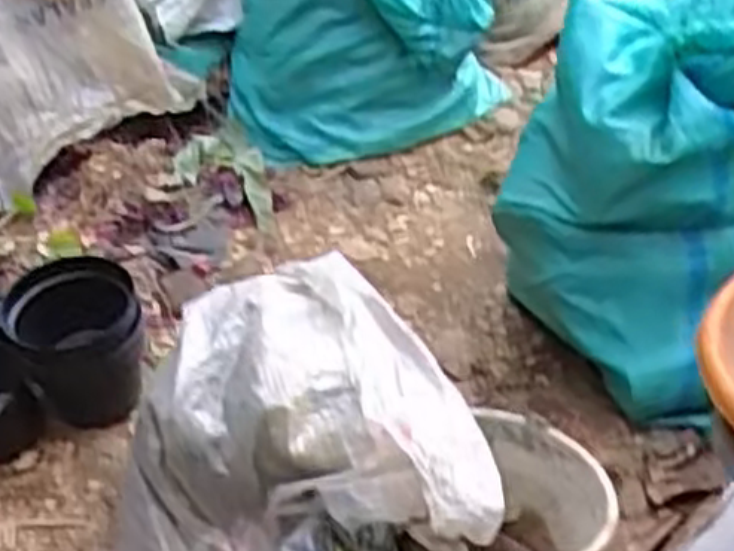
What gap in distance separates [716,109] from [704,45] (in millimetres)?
77

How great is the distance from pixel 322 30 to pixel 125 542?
37.81 inches

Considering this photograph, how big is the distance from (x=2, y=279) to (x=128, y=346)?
1.246ft

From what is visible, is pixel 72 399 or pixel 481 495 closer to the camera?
pixel 481 495

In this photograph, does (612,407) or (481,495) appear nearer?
(481,495)

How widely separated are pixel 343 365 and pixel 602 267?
391 millimetres

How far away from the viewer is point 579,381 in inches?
58.33

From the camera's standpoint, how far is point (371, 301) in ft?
4.18

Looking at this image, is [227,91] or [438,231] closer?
[438,231]

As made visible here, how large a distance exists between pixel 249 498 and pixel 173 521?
4.01 inches

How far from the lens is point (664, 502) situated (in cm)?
132.5

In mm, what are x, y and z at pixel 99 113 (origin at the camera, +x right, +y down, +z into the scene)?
(-467, -282, 1847)

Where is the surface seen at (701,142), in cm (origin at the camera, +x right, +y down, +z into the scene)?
(38.4, -15.3, 125.7)

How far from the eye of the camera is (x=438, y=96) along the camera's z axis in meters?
1.94

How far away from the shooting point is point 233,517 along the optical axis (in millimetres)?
1172

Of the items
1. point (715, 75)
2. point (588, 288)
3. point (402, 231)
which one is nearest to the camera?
point (715, 75)

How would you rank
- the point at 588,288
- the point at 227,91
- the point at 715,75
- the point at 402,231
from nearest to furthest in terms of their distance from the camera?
the point at 715,75 → the point at 588,288 → the point at 402,231 → the point at 227,91

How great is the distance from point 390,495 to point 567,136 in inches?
20.18

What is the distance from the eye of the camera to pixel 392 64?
6.163 feet

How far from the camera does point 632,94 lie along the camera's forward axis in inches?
50.64

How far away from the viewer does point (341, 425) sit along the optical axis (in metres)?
1.12

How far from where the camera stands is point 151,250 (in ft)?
5.63

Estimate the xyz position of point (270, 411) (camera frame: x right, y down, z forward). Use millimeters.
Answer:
(-104, 146, 1145)
